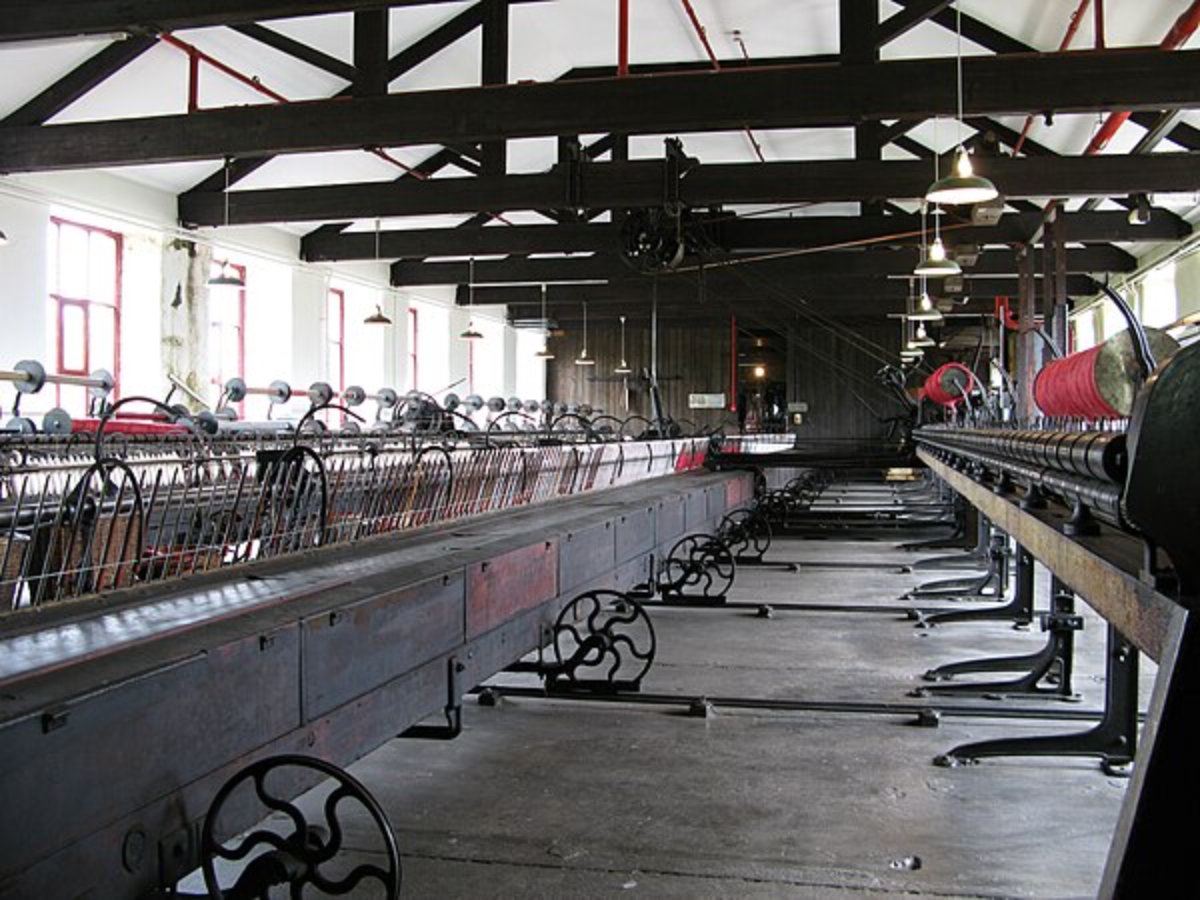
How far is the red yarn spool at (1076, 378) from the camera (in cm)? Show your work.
Opposite edges: (1035, 406), (1112, 406)
True size: about 27.7 cm
Apparent size = 1112 - 1035 = 77 px
Focal length: about 1150 px
Depth = focal length * true size / apparent size = 1150 * 27.7 / 77 = 413.7 cm
